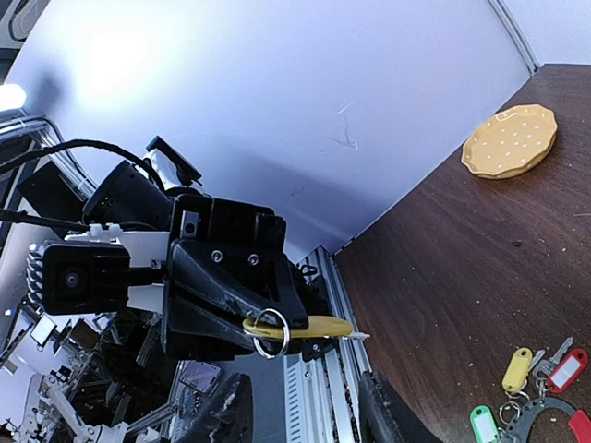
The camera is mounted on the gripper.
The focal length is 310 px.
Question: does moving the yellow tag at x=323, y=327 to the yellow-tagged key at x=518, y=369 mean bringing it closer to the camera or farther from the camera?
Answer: Farther.

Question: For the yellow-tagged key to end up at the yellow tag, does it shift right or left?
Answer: Left.

